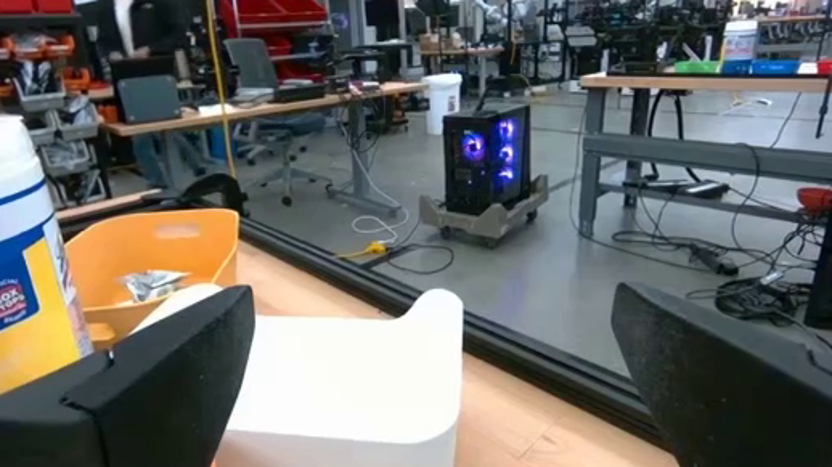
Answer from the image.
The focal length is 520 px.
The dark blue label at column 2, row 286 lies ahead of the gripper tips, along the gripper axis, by 5.1 centimeters.
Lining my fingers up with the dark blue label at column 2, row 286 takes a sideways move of 13.2 centimeters to the left.
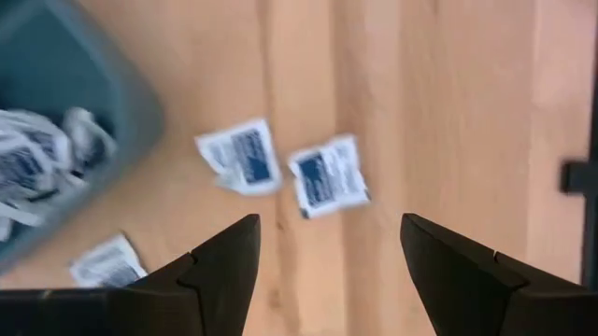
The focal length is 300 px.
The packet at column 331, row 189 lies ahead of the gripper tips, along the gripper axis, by 9.2 centimeters.
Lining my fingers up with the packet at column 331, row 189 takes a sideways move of 1.0 centimeters to the right.
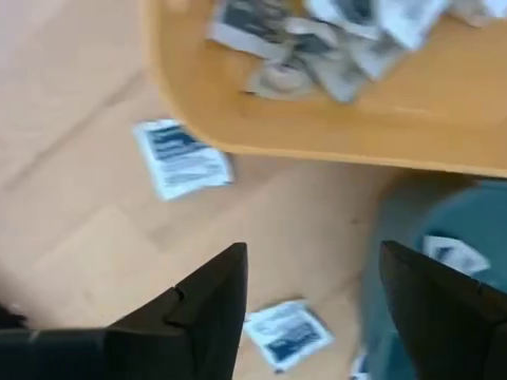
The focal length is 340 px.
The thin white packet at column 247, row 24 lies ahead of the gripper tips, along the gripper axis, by 9.8 centimeters.
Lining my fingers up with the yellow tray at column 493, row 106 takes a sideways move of 11.2 centimeters to the right.
